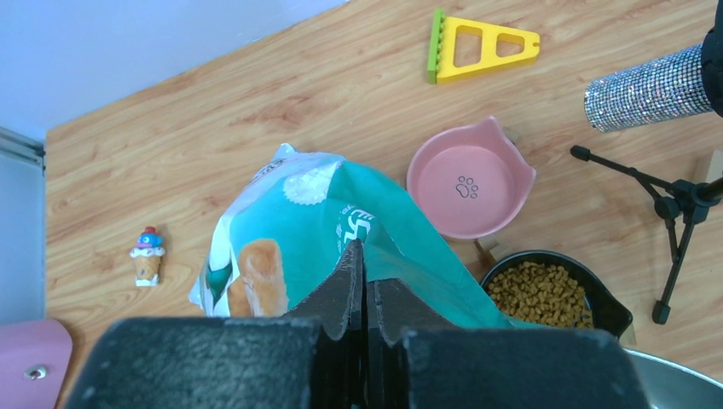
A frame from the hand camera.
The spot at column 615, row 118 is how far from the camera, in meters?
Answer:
About 0.239 m.
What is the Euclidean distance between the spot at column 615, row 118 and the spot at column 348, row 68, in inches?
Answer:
That's roughly 14.7 in.
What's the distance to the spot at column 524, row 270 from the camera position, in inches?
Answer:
14.7 in.
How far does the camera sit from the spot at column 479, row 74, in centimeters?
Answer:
It's about 47.7 cm away.
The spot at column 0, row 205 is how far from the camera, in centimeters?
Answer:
It's about 57.4 cm away.
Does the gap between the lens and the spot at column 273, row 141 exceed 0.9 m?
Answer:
No.
